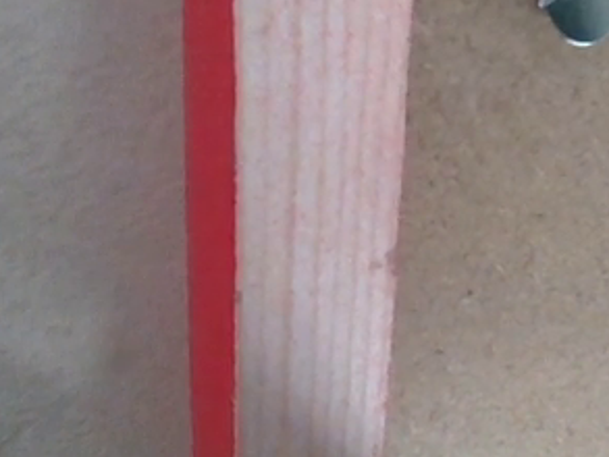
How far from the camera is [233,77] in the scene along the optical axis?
0.065m

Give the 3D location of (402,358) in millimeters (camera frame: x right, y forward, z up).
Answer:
(11, 91, -15)

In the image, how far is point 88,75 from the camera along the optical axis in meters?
0.080

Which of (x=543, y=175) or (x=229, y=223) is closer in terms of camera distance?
(x=229, y=223)

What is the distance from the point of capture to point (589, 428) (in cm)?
10.2

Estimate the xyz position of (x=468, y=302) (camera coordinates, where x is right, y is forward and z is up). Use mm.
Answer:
(18, 91, -8)

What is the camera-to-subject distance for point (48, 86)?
0.079 meters

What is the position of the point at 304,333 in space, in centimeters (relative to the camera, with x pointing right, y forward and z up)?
(0.0, 7.2, -0.9)

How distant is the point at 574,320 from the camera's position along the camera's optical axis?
3.80 inches

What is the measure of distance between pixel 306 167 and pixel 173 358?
0.033 metres

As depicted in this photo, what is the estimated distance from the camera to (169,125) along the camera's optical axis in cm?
8.4

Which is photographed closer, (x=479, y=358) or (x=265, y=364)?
(x=265, y=364)

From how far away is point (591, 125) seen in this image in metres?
0.091

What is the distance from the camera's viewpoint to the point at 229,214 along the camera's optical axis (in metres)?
0.069

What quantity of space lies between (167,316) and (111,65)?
0.090 ft

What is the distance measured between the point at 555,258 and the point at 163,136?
0.046 metres

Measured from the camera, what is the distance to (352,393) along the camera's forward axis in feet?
0.245

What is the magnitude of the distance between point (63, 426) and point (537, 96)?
0.207 ft

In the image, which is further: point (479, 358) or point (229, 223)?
point (479, 358)

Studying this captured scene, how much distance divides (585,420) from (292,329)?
4.9 centimetres

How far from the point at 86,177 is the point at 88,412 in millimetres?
27
